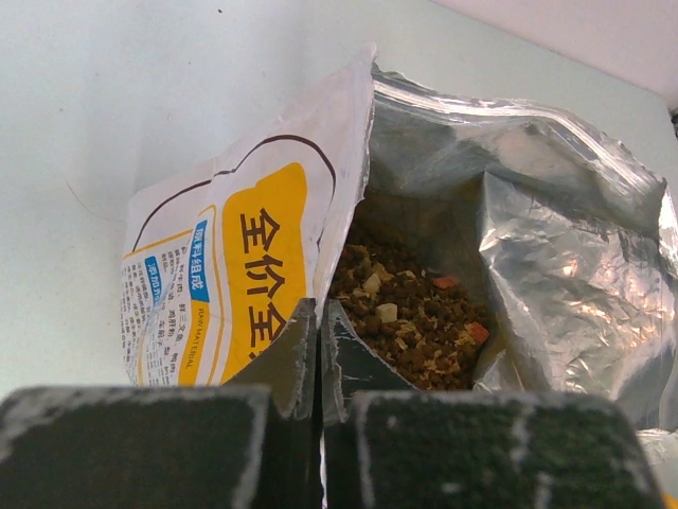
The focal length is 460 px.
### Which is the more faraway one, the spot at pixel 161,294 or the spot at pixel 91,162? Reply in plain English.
It's the spot at pixel 91,162.

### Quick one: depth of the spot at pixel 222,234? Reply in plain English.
It's about 7.3 inches away.

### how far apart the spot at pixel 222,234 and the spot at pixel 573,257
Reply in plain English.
Estimated: 6.4 inches.

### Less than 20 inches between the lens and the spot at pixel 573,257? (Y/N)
Y

